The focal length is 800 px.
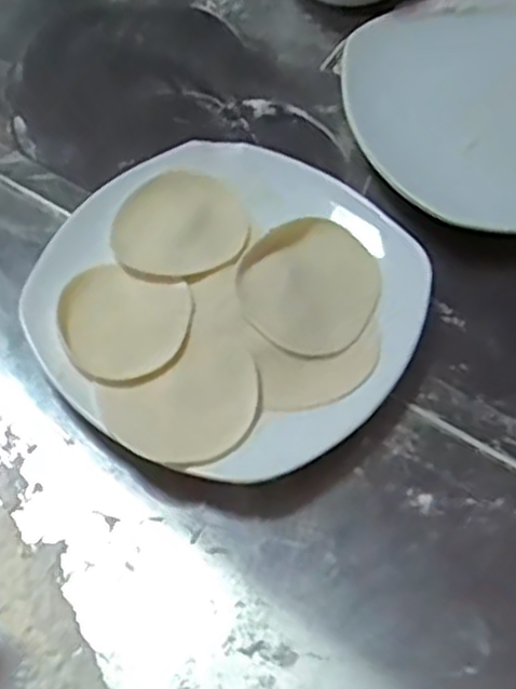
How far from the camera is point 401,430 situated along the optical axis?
382 mm

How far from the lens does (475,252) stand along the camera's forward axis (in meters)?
0.43

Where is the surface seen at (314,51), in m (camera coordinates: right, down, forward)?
(0.035, -0.187, 0.517)

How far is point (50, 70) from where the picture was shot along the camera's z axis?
0.51 metres

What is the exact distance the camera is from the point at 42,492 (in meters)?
0.36

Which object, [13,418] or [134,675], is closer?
[134,675]

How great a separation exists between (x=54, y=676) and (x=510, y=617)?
188 millimetres

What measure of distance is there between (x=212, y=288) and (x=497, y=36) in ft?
0.81

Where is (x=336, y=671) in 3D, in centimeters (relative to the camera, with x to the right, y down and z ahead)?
(3.0, 13.1, 33.0)

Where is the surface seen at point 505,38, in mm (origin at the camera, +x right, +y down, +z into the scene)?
(144, -181, 497)

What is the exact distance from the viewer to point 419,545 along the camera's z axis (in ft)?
1.17

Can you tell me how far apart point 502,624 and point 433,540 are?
4.1cm

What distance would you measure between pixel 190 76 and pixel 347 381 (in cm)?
23.4

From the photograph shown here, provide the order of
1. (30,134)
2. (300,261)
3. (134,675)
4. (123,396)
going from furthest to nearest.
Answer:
(30,134), (300,261), (123,396), (134,675)

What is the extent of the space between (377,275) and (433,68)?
19.3 centimetres

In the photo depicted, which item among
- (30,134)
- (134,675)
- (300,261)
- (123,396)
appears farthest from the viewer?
(30,134)

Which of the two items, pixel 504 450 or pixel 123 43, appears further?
pixel 123 43

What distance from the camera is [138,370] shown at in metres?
0.37

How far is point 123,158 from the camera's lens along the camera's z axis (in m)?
0.47

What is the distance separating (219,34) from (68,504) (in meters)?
0.33

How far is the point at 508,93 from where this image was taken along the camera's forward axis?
512 millimetres

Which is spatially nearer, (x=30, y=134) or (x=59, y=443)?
(x=59, y=443)

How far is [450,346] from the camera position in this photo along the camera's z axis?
40.5 cm
